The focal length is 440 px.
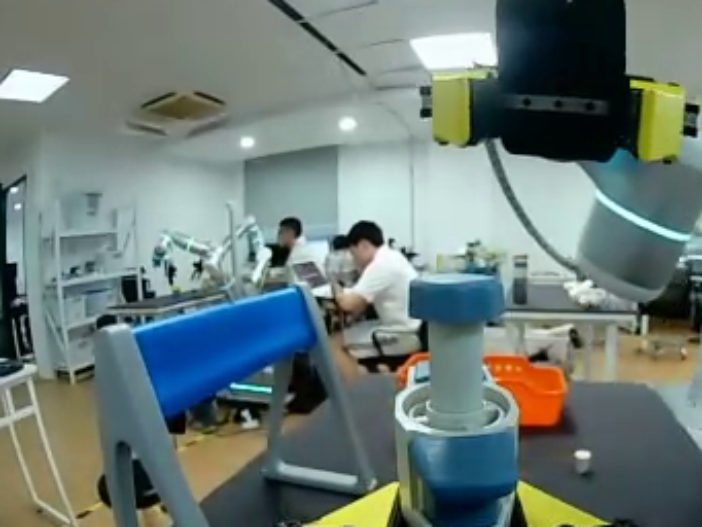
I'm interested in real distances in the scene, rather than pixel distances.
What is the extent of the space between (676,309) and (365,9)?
3.64 meters

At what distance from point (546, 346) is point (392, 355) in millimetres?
1266

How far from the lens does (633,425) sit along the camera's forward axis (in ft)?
1.97

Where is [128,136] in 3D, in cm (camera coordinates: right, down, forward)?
(-278.6, -159.3, 473.1)

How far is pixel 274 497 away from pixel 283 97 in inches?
167.21

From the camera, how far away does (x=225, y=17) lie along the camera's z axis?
2501 mm

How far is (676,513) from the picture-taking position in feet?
1.12

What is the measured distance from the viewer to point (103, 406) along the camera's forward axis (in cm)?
26.9

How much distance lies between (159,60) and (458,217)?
3950 millimetres

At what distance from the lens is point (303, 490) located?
0.53 meters

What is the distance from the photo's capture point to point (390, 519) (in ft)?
0.25

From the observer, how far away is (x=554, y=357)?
2.85 m

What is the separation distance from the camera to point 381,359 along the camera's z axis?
8.377 ft

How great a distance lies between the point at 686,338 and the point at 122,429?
5.23 m

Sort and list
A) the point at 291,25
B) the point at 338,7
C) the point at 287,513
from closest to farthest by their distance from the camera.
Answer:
the point at 287,513 → the point at 338,7 → the point at 291,25

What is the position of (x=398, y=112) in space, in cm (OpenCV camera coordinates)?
(45.3, -166.9, 460.3)

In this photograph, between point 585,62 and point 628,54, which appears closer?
point 585,62

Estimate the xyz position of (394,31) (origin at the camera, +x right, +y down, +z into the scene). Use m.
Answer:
(0.223, -1.709, 2.893)

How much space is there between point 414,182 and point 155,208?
11.063 feet

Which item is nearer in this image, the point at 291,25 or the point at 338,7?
the point at 338,7

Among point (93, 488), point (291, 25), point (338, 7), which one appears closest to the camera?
point (93, 488)

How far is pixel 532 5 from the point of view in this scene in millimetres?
180

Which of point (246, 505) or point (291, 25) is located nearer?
point (246, 505)
